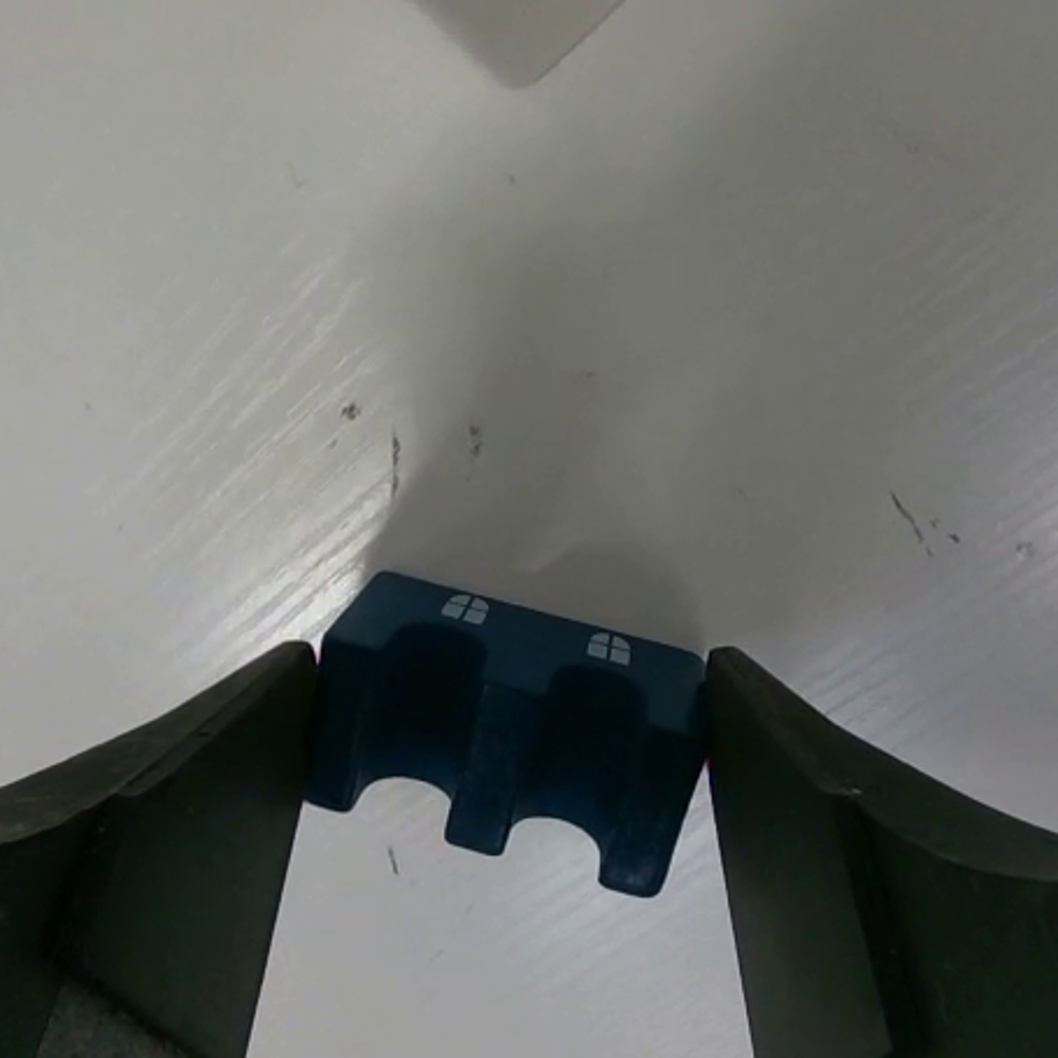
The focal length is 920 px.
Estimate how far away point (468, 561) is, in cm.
15.7
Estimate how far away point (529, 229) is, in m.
0.14
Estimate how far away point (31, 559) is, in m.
0.17
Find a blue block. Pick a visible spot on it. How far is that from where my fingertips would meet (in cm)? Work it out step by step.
Where the fingertips would meet: pixel (507, 668), depth ≈ 14.9 cm
Blue block: pixel (535, 715), depth ≈ 13.2 cm
Forward = object depth - fingertip depth = 13.2 - 14.9 = -1.7 cm
Right of the fingertips ≈ 0.5 cm
Down from the fingertips ≈ 0.5 cm
Straight-line distance = √(forward² + right² + down²) = √((-1.7)² + 0.5² + 0.5²) = 1.8 cm
